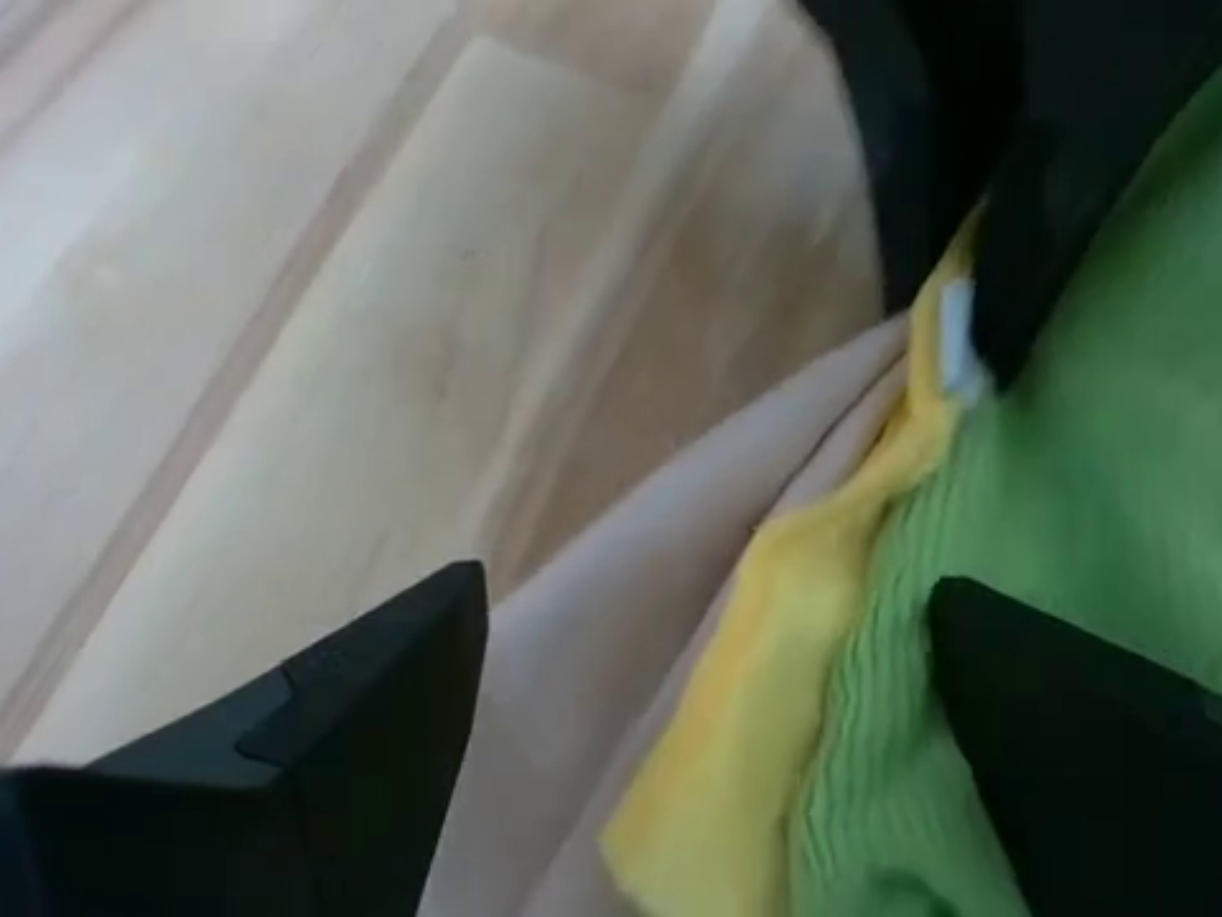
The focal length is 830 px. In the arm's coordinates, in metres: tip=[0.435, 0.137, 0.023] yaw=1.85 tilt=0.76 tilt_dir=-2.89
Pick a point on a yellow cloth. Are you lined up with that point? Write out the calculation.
Yellow cloth: pixel (693, 841)
Going straight down, the gripper lands at: (715, 602)
Gap right in the picture: about -0.003 m
Gap up in the picture: about -0.029 m
Picture right, in the arm's axes = (cos(yaw), sin(yaw)) = (cos(1.85), sin(1.85)) = (-0.276, 0.961)
Picture up, in the arm's axes = (-sin(yaw), cos(yaw)) = (-0.961, -0.276)
Move = gap right * picture right + gap up * picture up = -0.003 * (-0.276, 0.961) + (-0.029) * (-0.961, -0.276) = (0.029, 0.005) m
New position = tip + move = (0.435, 0.137) + (0.029, 0.005) = (0.464, 0.142) m
Length of the move = sqrt(0.029^2 + 0.005^2) = 0.029 m
Lined up (within 0.02 m)? 0.029 >= 0.02, so no
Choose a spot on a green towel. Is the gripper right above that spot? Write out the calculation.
Green towel: pixel (1190, 495)
Going straight down, the gripper lands at: (715, 602)
Gap right in the picture: about 0.067 m
Gap up in the picture: about 0.016 m
Picture right, in the arm's axes = (cos(yaw), sin(yaw)) = (cos(1.85), sin(1.85)) = (-0.276, 0.961)
Picture up, in the arm's axes = (-sin(yaw), cos(yaw)) = (-0.961, -0.276)
Move = gap right * picture right + gap up * picture up = 0.067 * (-0.276, 0.961) + 0.016 * (-0.961, -0.276) = (-0.034, 0.060) m
New position = tip + move = (0.435, 0.137) + (-0.034, 0.060) = (0.401, 0.197) m
Length of the move = sqrt((-0.034)^2 + 0.060^2) = 0.069 m
Lined up (within 0.02 m)? 0.069 >= 0.02, so no
